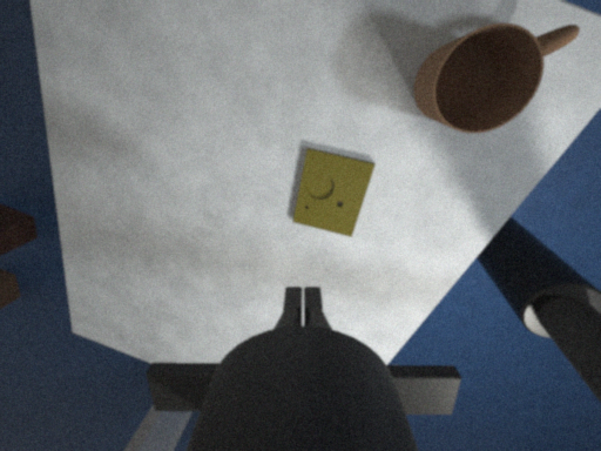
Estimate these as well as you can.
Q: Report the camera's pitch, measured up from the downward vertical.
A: 29°.
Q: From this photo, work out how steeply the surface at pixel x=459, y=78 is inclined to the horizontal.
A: 0°.
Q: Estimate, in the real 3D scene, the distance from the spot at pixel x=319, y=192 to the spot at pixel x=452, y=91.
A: 170 mm.
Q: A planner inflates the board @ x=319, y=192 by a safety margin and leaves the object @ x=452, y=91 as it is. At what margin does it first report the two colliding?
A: 68 mm.
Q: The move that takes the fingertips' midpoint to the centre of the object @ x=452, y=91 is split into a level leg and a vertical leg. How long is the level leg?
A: 161 mm.
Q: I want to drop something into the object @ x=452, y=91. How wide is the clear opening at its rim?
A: 68 mm.
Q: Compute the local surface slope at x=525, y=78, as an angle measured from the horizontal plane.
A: 90°.
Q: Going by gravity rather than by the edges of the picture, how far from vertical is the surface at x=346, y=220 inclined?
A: 90°.
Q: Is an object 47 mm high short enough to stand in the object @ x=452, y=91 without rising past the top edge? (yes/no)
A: Yes.
